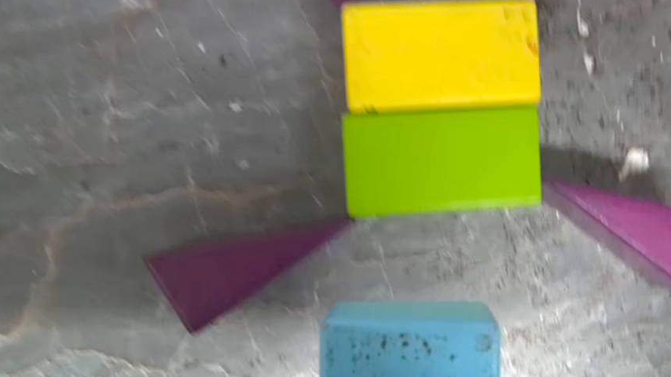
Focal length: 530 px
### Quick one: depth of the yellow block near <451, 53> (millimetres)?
Estimated at 159 millimetres.

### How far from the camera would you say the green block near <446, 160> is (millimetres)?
Estimated at 159 millimetres.

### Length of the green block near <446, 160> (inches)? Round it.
I'd put the green block near <446, 160> at 2 inches.

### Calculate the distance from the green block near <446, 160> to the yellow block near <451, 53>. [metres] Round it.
Approximately 0.03 metres.

